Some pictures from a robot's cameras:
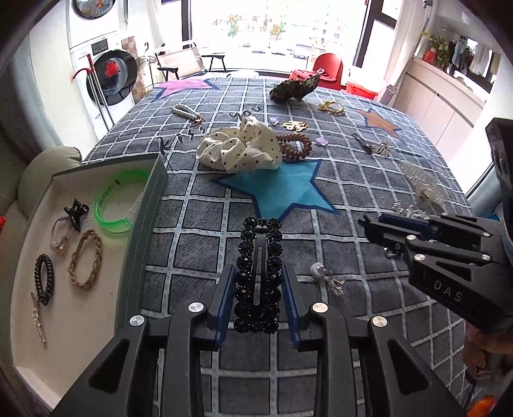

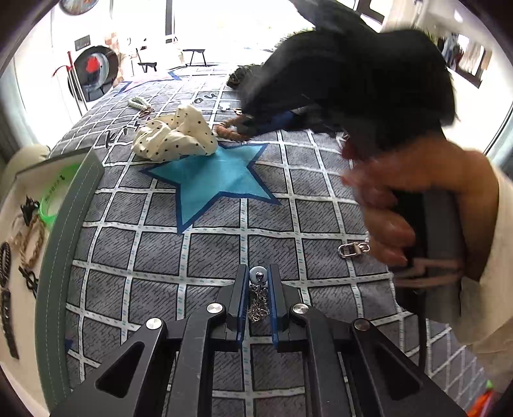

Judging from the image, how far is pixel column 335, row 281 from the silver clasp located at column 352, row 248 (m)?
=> ~0.035 m
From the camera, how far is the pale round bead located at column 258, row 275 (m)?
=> ~0.122 m
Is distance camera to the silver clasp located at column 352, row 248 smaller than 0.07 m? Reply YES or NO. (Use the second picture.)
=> NO
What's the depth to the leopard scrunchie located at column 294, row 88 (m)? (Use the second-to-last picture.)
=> ~0.313 m
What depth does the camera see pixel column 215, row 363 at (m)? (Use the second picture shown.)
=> ~0.098 m
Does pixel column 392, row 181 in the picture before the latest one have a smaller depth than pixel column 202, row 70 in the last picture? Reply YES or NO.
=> YES
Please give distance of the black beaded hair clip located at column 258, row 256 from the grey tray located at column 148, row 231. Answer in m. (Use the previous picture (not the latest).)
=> ~0.105 m
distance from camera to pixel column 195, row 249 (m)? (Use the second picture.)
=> ~0.138 m
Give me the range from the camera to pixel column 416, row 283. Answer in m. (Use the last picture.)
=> ~0.067 m
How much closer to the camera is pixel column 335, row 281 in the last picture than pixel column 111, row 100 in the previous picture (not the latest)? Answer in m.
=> 0.936 m
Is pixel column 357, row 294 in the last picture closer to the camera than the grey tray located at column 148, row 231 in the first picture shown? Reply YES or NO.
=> YES
